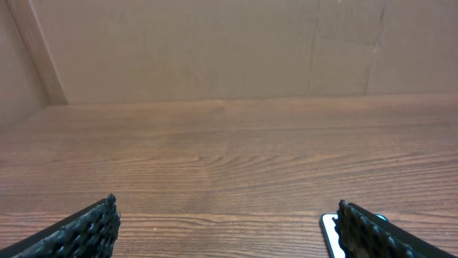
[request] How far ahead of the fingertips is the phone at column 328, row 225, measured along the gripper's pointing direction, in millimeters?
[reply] Still 126 mm.
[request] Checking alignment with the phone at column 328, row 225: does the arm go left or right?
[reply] That's right.
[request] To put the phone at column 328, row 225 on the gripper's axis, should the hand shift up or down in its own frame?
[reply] Shift down.
